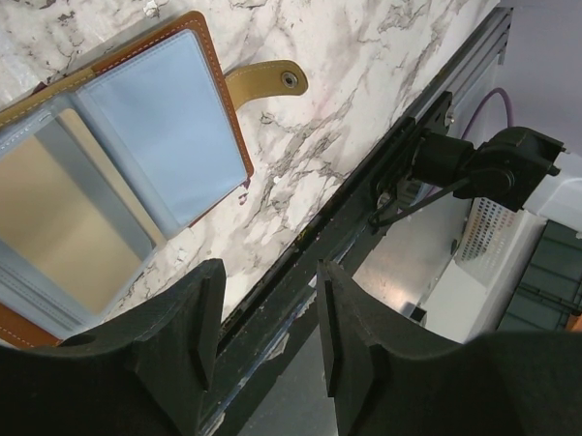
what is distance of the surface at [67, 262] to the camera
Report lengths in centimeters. I'd estimate 16.6cm.
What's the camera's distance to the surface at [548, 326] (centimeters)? About 219.5cm from the camera.
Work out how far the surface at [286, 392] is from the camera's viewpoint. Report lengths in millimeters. 453mm or so.
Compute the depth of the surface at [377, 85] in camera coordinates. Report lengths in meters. 0.362m or so.
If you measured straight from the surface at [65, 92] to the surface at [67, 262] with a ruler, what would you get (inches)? Around 2.9in, point to point.
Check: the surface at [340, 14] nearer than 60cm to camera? yes
